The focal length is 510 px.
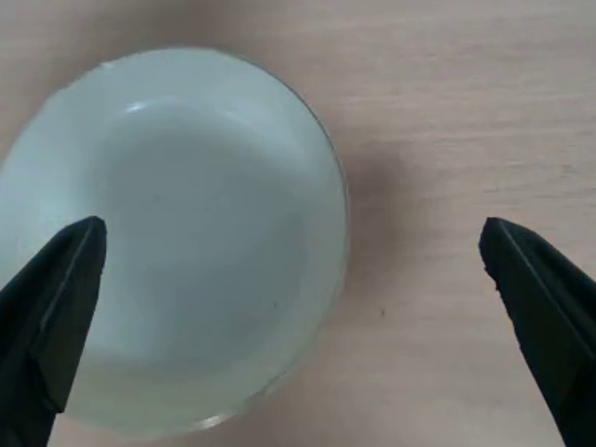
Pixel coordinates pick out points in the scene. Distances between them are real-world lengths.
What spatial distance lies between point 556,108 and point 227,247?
13.0 centimetres

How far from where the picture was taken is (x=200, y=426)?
0.164 meters

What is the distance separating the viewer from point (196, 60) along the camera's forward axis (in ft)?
0.661

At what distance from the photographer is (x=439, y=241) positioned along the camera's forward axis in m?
0.181

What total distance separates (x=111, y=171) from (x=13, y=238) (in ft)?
0.158

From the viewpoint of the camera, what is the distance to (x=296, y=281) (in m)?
0.182

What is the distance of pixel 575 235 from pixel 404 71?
0.086 metres

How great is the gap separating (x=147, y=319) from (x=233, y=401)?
4.5cm

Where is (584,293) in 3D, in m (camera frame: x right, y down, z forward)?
(0.052, 0.013, 0.095)

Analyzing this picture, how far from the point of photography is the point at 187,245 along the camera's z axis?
192mm

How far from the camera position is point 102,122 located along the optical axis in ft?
0.698

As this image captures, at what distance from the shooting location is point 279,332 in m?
0.177

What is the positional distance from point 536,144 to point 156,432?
165 mm

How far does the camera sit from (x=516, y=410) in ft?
0.529

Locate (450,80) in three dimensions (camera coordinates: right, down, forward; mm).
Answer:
(58, -54, 200)

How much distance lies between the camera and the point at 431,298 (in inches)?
6.88

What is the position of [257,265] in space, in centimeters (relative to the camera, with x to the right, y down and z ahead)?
(-1.5, 1.6, 18.5)

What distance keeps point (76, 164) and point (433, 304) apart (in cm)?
15.3
